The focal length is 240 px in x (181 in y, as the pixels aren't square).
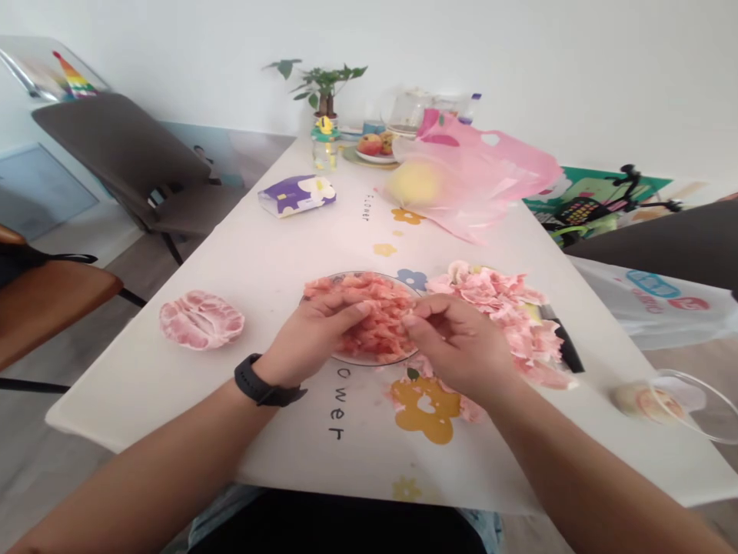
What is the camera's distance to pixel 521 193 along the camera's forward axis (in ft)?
1.63

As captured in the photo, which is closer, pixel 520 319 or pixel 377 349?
pixel 377 349

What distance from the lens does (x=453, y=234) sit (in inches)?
22.62

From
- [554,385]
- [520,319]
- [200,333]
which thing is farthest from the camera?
[520,319]

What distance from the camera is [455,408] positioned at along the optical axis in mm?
320

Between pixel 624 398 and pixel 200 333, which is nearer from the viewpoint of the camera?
pixel 200 333

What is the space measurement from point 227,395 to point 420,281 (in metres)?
0.38

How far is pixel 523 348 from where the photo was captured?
0.34 metres

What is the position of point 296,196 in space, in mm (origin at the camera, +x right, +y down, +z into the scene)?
(-173, -251, 547)

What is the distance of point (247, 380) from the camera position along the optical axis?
0.676 feet

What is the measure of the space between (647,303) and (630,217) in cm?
133.5

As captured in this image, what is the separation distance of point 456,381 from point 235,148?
155.3 cm

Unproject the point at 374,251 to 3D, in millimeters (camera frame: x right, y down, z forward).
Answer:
(10, -73, 520)

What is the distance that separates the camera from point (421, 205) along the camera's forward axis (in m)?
0.57

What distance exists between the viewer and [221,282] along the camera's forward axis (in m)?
0.40

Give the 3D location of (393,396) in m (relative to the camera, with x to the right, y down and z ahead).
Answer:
(0.031, 0.206, 0.315)

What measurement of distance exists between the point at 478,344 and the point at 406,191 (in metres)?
0.52

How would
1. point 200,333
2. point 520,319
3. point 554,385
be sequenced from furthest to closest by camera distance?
point 520,319, point 554,385, point 200,333

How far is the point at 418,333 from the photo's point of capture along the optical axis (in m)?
0.22

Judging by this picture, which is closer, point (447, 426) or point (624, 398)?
point (447, 426)

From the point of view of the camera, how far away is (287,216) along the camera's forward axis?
558 millimetres

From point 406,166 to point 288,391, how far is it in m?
0.63

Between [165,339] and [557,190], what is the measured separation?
5.990 ft
